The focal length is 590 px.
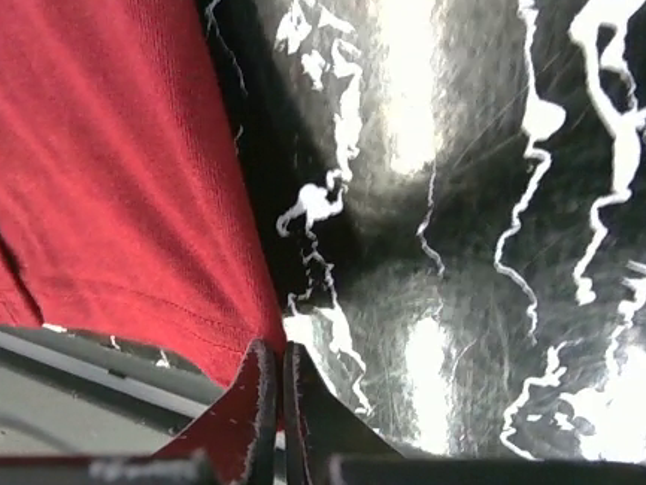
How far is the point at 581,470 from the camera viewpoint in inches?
1.33

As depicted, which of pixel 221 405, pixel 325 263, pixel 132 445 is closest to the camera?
pixel 221 405

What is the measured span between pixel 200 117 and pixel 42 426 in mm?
272

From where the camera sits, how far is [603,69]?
0.338 ft

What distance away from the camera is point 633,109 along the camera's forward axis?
0.341 feet

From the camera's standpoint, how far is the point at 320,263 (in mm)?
156

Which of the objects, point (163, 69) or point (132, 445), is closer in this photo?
point (163, 69)

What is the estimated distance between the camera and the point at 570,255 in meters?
0.122

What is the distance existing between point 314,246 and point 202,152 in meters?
0.043

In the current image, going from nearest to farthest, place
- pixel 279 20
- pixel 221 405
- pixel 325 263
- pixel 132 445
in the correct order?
pixel 221 405
pixel 279 20
pixel 325 263
pixel 132 445

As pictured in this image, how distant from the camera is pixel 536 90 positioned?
110mm

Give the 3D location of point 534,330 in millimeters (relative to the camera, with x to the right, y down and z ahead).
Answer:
(48, 20, 135)

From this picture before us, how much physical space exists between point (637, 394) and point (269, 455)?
0.301 ft

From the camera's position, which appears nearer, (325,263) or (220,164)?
(220,164)

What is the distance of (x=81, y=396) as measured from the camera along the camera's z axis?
0.896ft

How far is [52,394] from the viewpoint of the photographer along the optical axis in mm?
289

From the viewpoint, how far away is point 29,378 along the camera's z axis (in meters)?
0.294

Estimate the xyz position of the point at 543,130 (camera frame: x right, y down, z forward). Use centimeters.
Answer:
(4.1, -2.1, 11.3)

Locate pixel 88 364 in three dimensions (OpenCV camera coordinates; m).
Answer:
(-0.109, 0.057, 0.263)

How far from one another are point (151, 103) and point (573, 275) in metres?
0.096

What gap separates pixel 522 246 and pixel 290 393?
0.191 ft

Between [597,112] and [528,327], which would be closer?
[597,112]

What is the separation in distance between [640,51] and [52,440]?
33.8cm
